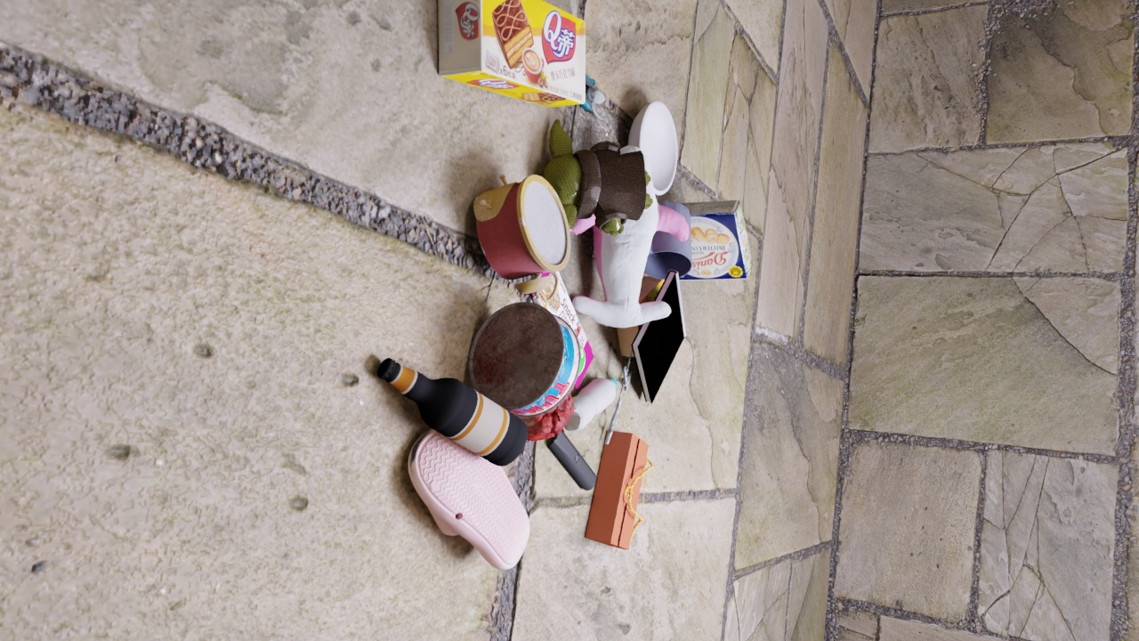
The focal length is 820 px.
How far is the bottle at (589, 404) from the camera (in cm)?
120.6
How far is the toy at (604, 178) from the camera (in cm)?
109.9
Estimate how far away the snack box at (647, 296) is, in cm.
135.2
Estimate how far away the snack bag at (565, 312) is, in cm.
115.6
